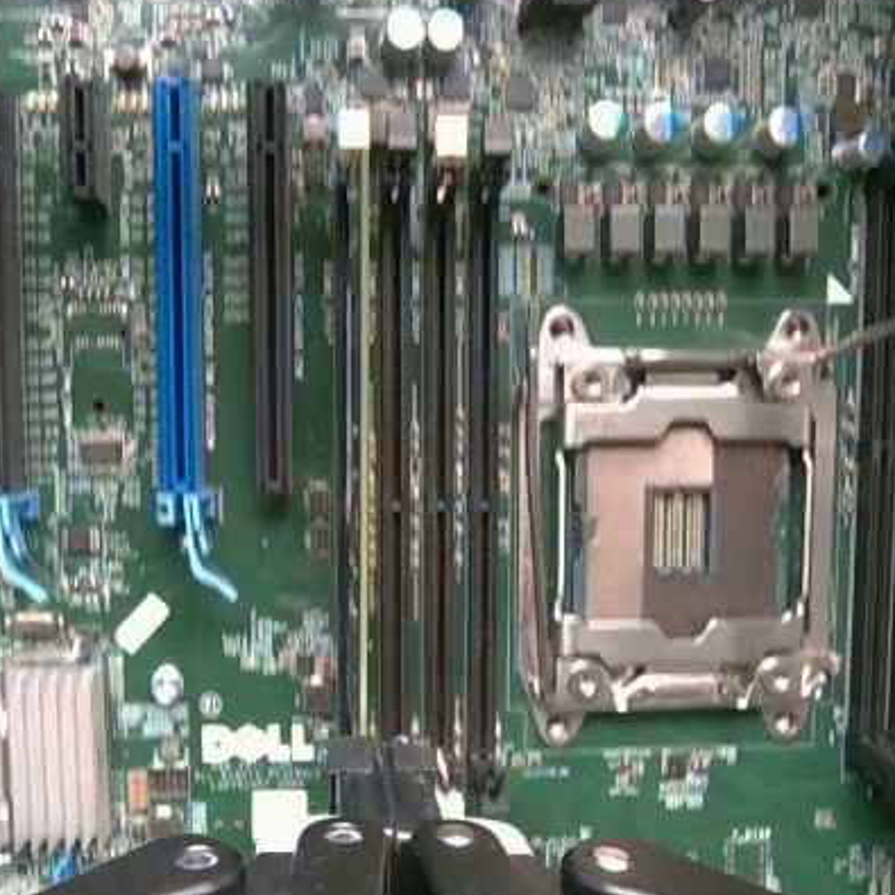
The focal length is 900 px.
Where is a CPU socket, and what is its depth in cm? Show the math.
Location: (683, 465)
Endpoints: (675, 351), (678, 709)
Span in the image = sqrt((678 - 675)^2 + (709 - 351)^2) = 358 px
Physical span: about 8.5 cm
Depth = focal length * physical span / span in the image = 900 * 8.5 / 358 = 21.4 cm
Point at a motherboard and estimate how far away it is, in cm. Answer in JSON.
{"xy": [352, 304], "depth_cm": 20.6}
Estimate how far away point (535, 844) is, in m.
0.219
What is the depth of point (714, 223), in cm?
20.3
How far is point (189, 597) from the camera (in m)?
0.211
